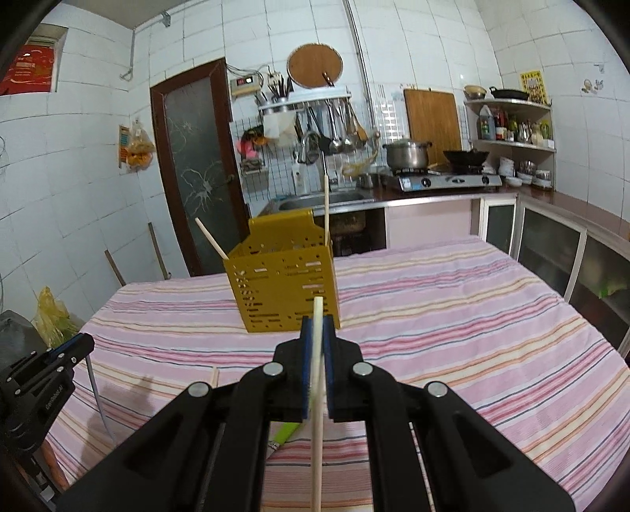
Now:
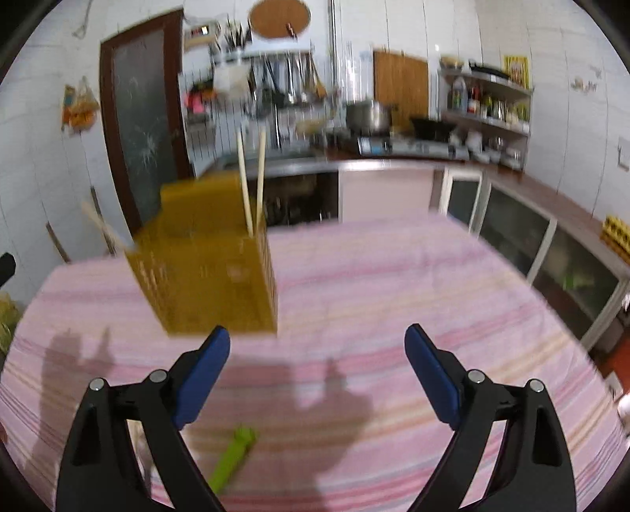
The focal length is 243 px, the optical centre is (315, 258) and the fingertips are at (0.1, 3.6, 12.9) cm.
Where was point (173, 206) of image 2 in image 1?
[257, 230]
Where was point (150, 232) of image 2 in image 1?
[238, 250]
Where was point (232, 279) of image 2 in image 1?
[308, 282]
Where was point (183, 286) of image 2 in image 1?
[266, 291]
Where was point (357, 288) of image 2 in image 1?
[402, 295]
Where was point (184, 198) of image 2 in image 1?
[266, 224]
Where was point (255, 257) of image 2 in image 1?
[328, 267]
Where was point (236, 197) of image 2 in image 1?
[308, 221]
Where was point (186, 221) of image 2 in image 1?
[268, 242]
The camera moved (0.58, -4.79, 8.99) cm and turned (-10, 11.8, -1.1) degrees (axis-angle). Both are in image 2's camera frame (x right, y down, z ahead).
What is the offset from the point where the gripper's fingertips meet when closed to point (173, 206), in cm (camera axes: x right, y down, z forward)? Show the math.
In image 1: (257, 230)
Lens distortion: too large to triangulate
Depth by eye ≈ 24.7 cm
Right of the camera ≈ -16.8 cm
Down from the camera ≈ -6.1 cm
Offset = (right, down, depth) - fingertips = (-16.8, -6.1, 24.7) - (0.1, 3.6, 12.9) = (-16.9, -9.7, 11.8) cm
Is that point where the fingertips would close? no
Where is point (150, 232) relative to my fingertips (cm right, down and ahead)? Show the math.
In image 1: (238, 250)
Lens distortion: too large to triangulate
Depth by eye ≈ 24.2 cm
Right of the camera ≈ -19.9 cm
Down from the camera ≈ -3.2 cm
Offset = (right, down, depth) - fingertips = (-19.9, -3.2, 24.2) - (0.1, 3.6, 12.9) = (-20.0, -6.8, 11.3) cm
Is that point where the fingertips would close? no
